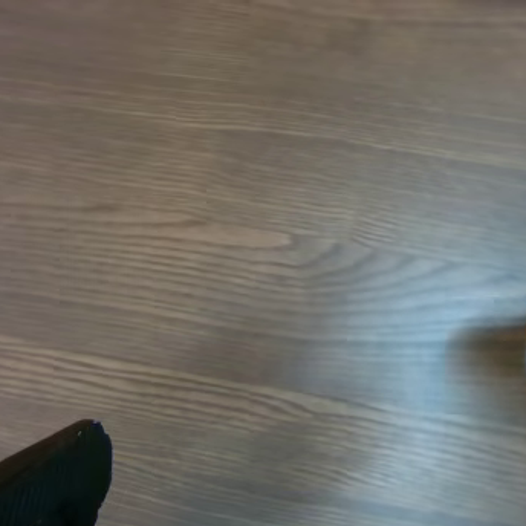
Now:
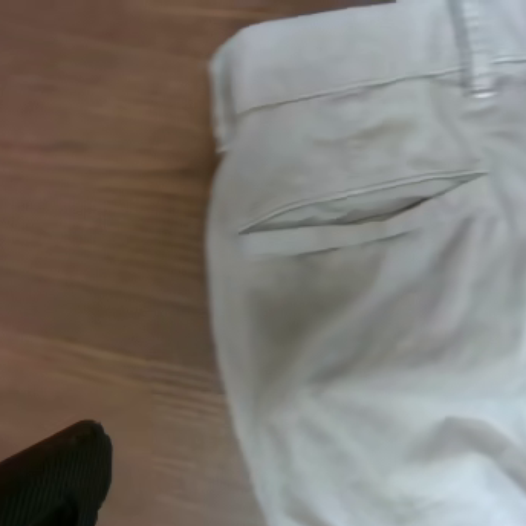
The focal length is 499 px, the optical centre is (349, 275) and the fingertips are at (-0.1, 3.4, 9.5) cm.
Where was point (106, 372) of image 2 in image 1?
[109, 378]
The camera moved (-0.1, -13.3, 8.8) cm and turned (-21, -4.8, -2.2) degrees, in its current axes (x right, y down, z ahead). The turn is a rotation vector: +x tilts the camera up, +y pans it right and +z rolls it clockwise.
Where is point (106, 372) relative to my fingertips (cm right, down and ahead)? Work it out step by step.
Match in image 1: (109, 378)
Lens distortion: small
Corrected for the turn = (109, 378) rotated by (21, 4.8, 2.2) degrees = (160, 184)
Disparity in y = 184 - 372 = -188 px
Pixels from centre = 184 - 275 = -91 px
Depth = (focal length * move down - pixels from centre * move ahead) / disparity = (499 * (-13.3) - (-91) * 8.8) / (-188) = (-6636.7 - (-800.8)) / (-188) = -5835.9 / (-188) = 31.0 cm
Right of the camera ~ -15.3 cm
Down from the camera ~ 6.1 cm
From the fingertips = (right, down, depth) - fingertips = (-15.3, 6.1, 31.0) - (-0.1, 3.4, 9.5) = (-15.2, 2.7, 21.5) cm
Between the fingers? no
